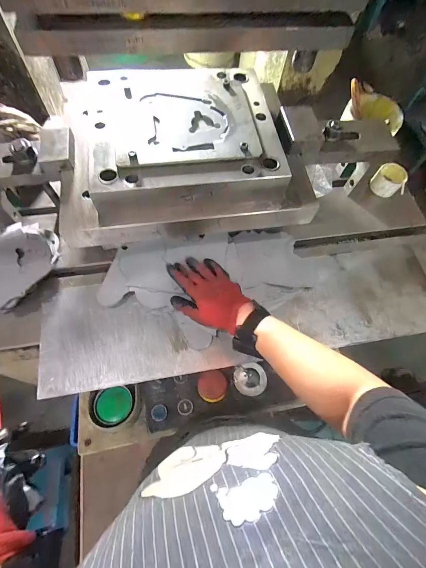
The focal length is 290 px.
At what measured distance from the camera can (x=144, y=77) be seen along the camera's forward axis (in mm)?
545

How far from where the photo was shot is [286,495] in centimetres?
21.4

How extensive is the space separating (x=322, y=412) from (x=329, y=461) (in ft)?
0.454

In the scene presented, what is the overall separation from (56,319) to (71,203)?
218 millimetres

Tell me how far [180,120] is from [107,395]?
516 millimetres

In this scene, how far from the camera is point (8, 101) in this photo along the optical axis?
715mm

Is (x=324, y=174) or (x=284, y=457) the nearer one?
(x=284, y=457)

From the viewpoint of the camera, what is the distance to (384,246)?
0.669 meters

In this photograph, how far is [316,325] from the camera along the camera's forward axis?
58.4 centimetres

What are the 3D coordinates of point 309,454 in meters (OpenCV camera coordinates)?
(0.081, 0.143, 0.245)

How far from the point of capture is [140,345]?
54.6 cm

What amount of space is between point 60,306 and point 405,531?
563 millimetres

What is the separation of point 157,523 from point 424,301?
654 millimetres

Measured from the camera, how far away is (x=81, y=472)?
1147mm

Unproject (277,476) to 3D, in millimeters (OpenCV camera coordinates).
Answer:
(51, 151, 229)

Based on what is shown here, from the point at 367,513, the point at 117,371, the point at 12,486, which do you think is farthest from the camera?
the point at 117,371

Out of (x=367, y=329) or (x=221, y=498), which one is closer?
(x=221, y=498)

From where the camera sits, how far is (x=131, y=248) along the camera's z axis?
0.588m

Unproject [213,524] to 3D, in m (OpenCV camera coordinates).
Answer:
(0.001, 0.176, 0.213)

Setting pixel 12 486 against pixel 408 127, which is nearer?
pixel 12 486

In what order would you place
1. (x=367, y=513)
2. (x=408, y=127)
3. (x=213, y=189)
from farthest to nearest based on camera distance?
(x=408, y=127) → (x=213, y=189) → (x=367, y=513)

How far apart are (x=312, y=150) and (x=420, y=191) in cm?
189.8

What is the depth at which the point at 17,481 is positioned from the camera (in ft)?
1.181
